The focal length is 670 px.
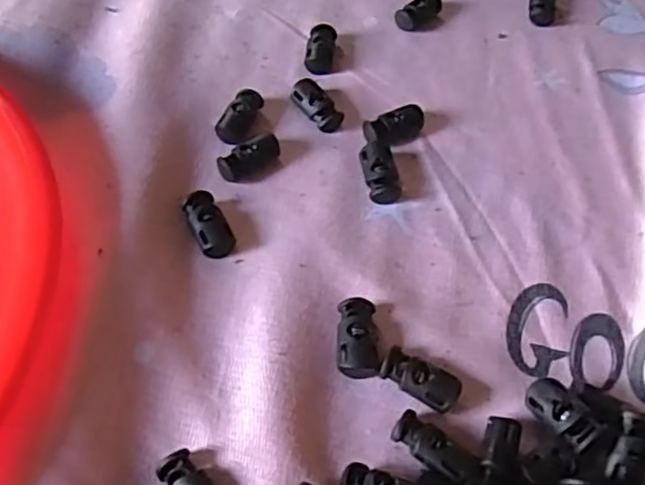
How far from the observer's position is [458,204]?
29.2 centimetres

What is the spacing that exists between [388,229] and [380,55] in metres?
0.106

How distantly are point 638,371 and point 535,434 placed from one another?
0.169 ft

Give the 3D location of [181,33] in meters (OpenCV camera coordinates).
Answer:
(-0.070, -0.104, 0.325)

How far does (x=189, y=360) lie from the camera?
23.4cm

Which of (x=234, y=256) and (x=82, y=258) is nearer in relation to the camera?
(x=82, y=258)

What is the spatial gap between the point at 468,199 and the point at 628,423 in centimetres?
10.8

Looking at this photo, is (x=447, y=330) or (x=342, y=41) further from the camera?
(x=342, y=41)

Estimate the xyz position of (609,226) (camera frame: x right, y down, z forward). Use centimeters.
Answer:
(12.1, -0.7, 29.5)

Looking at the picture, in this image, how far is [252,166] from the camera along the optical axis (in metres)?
0.283

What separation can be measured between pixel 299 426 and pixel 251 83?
0.551 ft

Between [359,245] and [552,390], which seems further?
[359,245]

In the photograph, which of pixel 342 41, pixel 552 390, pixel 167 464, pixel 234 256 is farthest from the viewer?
pixel 342 41

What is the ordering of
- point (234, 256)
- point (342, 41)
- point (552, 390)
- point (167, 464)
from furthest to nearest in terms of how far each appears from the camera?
point (342, 41), point (234, 256), point (552, 390), point (167, 464)

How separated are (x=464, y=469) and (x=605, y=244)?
0.402ft

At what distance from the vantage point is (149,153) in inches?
10.67

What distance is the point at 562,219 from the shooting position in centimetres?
29.3

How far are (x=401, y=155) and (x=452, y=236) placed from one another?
4.6cm

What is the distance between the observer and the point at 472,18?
36.1cm

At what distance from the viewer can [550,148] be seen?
0.316 meters

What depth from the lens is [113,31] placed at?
0.320 metres

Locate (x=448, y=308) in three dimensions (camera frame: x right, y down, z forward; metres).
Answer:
(0.048, 0.025, 0.262)

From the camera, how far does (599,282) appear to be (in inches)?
10.95
